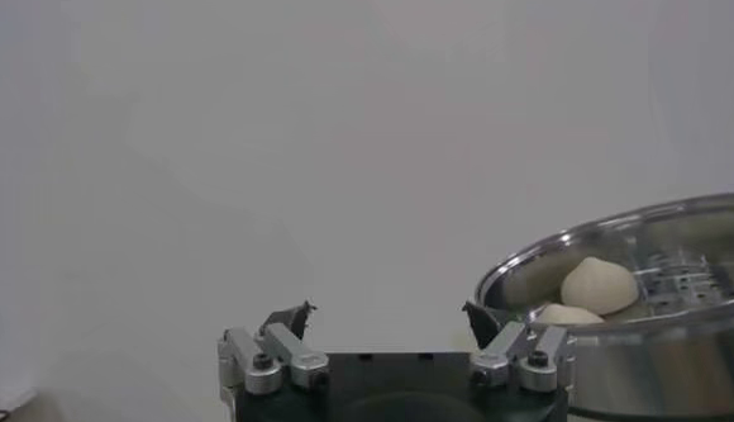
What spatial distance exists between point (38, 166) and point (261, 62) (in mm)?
370

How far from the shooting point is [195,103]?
0.631 m

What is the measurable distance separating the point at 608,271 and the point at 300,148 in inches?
17.55

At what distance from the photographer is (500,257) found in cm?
68.3

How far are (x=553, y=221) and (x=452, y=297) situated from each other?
0.208 metres

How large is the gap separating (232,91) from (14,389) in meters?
0.576

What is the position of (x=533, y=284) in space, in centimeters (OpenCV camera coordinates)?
(19.1, 8.4, 47.6)

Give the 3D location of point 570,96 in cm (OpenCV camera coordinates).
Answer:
(32.8, -18.3, 67.0)

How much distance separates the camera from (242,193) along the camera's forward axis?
0.647 meters

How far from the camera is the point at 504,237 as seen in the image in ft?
2.231

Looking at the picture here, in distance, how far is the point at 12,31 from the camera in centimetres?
60.2

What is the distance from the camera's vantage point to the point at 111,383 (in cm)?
65.6

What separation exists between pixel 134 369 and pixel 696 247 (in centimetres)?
78.6

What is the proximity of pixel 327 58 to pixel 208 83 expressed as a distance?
0.184 m

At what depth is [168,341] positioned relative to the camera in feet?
2.159

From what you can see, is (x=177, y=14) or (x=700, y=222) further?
(x=177, y=14)

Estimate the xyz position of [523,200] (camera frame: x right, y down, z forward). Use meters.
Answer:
(0.254, -0.016, 0.677)

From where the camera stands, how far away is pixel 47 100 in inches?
24.20

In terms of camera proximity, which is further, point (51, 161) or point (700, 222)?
point (51, 161)

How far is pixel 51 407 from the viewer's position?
651 mm
